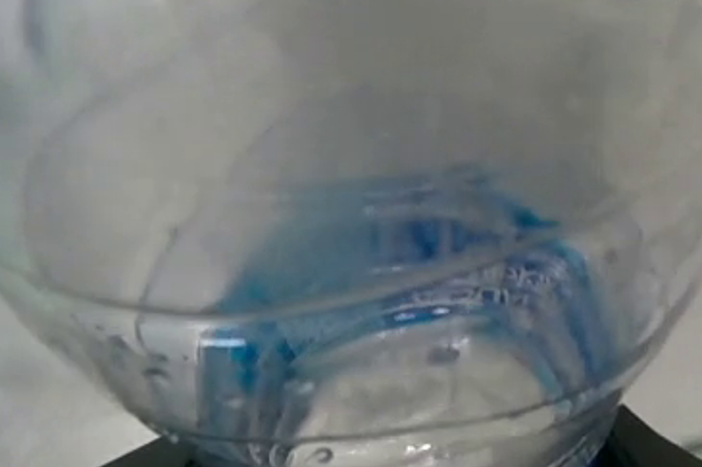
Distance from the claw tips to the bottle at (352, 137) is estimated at 5 cm.
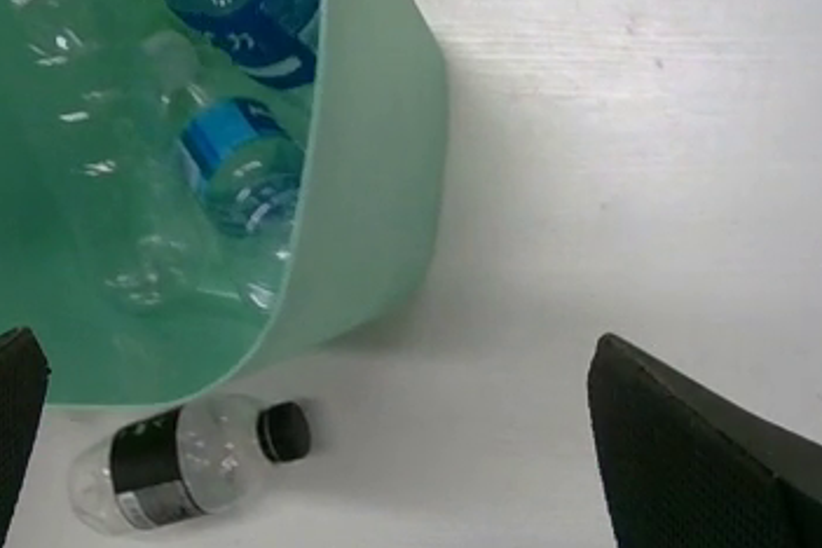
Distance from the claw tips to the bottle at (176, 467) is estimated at 36 cm.
